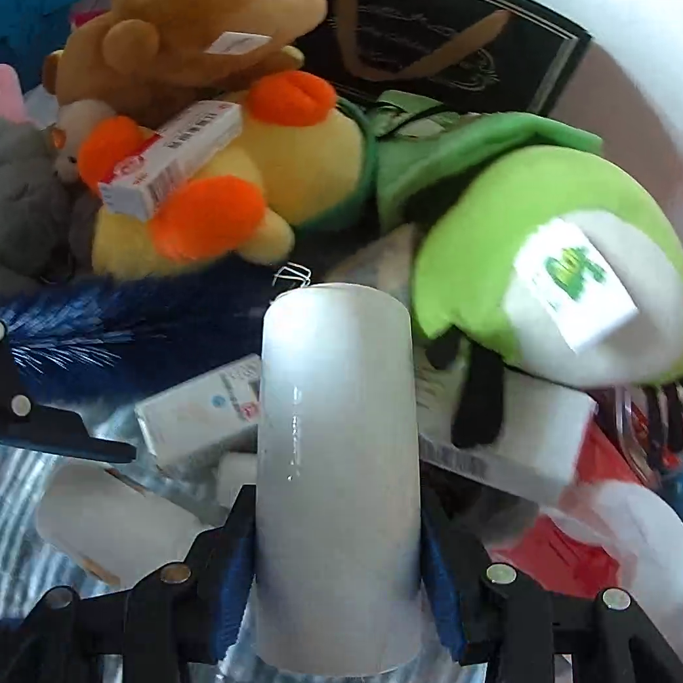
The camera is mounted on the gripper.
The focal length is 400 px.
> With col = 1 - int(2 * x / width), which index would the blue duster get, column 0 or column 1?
column 1
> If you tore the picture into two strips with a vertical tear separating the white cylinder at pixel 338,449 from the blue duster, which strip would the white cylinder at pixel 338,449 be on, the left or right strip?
right
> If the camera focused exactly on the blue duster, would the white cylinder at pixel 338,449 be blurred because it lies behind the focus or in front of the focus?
in front of the focus
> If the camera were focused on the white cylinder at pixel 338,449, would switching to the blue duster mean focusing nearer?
no
